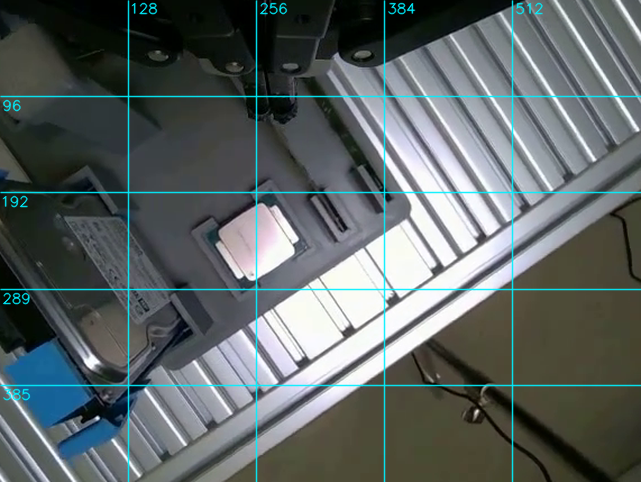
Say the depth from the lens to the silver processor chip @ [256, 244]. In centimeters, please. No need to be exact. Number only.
29
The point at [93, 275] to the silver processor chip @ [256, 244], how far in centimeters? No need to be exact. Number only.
11
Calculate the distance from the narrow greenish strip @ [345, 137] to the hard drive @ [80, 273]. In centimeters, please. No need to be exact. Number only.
18
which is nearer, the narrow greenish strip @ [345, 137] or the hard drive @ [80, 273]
hard drive
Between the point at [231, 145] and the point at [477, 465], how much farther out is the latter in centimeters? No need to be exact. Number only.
89
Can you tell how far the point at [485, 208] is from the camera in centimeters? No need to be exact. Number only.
32
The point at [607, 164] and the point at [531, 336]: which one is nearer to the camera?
point at [607, 164]
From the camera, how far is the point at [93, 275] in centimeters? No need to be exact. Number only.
20
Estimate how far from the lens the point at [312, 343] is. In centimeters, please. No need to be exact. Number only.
32
